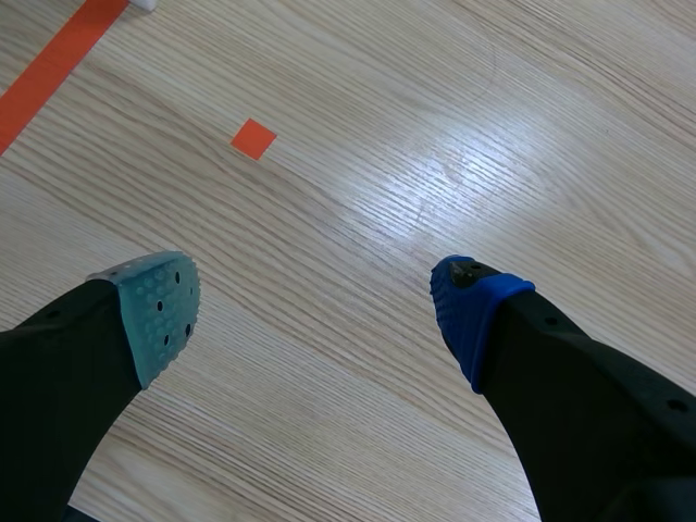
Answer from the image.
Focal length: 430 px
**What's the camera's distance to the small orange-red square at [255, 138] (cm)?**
25.4 centimetres.

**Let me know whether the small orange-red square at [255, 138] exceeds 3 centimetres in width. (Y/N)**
N.

